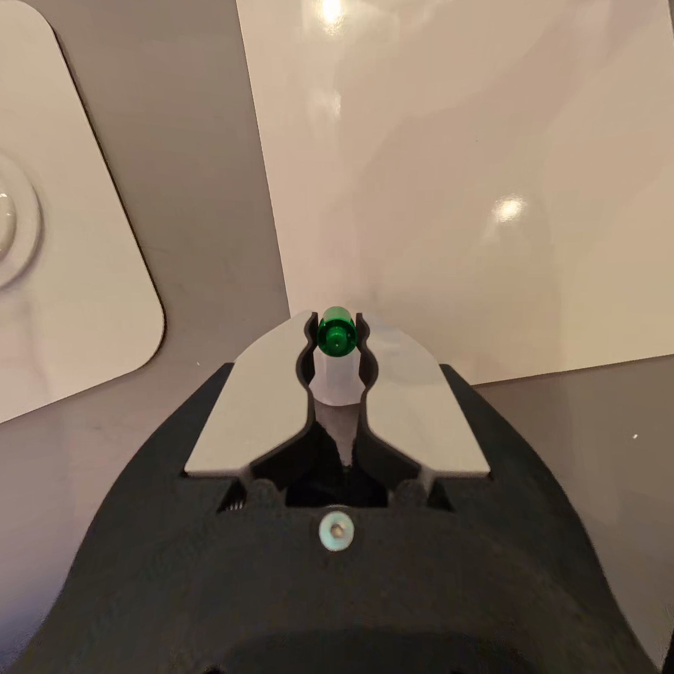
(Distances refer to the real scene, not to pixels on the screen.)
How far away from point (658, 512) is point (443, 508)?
0.20 m

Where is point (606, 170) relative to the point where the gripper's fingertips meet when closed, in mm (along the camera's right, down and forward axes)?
(147, -81, 12)

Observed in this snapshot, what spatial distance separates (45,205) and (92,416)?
12.7 centimetres

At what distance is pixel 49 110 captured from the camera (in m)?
0.16

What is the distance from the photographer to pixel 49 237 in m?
0.16

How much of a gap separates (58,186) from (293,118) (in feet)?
0.47

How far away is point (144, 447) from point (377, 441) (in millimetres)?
55

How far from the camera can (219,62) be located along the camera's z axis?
0.16 meters

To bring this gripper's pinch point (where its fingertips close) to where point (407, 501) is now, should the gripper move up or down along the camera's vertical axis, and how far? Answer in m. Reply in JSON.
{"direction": "down", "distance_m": 0.043}

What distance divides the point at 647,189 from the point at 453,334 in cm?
13.0

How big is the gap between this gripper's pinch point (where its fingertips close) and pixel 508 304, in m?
0.10

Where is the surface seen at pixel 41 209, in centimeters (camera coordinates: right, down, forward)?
(-17.2, -7.4, 16.4)

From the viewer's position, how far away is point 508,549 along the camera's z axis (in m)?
0.05

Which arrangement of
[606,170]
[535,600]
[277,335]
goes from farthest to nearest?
[606,170] → [277,335] → [535,600]

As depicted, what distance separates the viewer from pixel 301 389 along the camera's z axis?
0.08m

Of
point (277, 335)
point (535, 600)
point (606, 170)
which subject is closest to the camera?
point (535, 600)

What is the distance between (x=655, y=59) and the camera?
15.3cm

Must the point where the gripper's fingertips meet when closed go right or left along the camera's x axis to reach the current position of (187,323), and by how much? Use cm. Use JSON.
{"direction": "left", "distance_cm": 8.9}

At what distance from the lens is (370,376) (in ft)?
0.34

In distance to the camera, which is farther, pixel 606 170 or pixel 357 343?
pixel 606 170

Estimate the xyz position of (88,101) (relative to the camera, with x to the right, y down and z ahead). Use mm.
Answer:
(-145, -138, 166)

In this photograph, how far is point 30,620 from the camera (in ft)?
0.56

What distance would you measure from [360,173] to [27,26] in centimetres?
21.0

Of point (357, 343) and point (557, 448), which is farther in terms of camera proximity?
point (557, 448)

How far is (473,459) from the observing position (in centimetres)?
6.5

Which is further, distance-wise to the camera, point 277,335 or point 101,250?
point 101,250

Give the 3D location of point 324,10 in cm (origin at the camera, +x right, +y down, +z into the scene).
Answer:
(-0.7, -18.4, 15.9)
